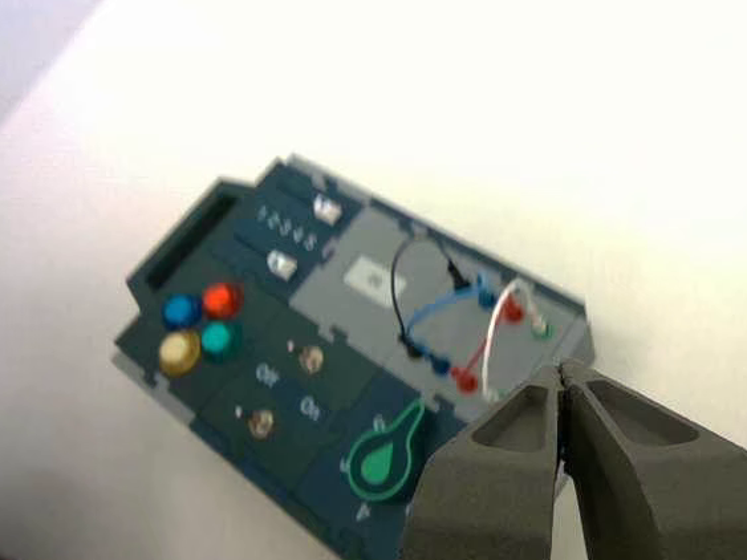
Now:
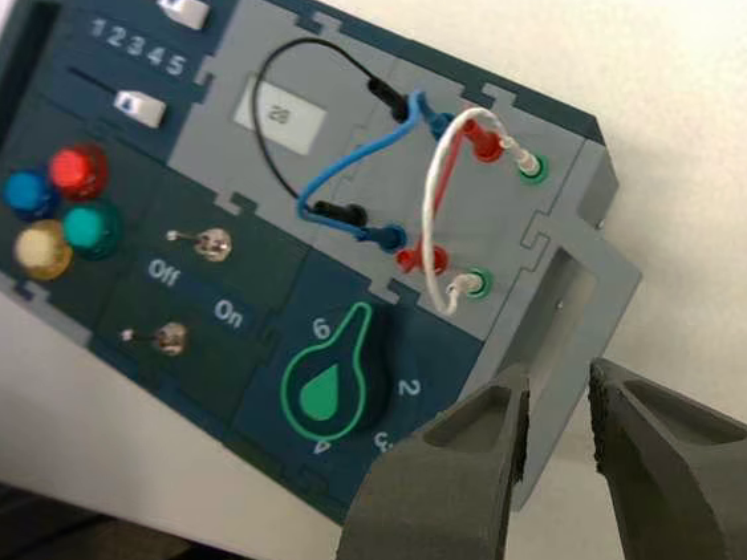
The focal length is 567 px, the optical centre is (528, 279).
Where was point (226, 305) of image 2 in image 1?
[309, 403]
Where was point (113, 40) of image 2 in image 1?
[270, 224]
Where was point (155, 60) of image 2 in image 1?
[297, 239]
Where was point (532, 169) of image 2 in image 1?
[541, 331]
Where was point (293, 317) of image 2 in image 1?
[358, 416]
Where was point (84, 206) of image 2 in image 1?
[219, 324]
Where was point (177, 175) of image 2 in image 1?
[292, 311]
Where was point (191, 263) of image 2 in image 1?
[290, 372]
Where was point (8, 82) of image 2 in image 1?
[186, 240]
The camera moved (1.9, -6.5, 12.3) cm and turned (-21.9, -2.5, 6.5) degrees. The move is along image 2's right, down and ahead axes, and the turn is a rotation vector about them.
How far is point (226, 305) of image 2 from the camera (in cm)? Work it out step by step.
In image 1: (309, 403)
Lens distortion: small
With the camera's turn undone = (309, 403) rotated by (21.9, 2.5, -6.5) degrees = (343, 206)
Shift in x = 343 - 226 = 117 px
Pixels from centre = 343 - 528 = -185 px
Depth = (focal length · move right - pixels from centre · move ahead) / shift = (567 · 1.9 - (-185) · 12.3) / 117 = (1077.3 - (-2275.5)) / 117 = 3352.8 / 117 = 28.7 cm
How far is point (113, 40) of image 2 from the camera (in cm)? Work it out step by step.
In image 1: (270, 224)
Lens distortion: small
With the camera's turn undone = (270, 224) rotated by (21.9, 2.5, -6.5) degrees = (256, 22)
Shift in x = 256 - 113 = 143 px
Pixels from centre = 256 - 528 = -272 px
Depth = (focal length · move right - pixels from centre · move ahead) / shift = (567 · 1.9 - (-272) · 12.3) / 143 = (1077.3 - (-3345.6)) / 143 = 4422.9 / 143 = 30.9 cm
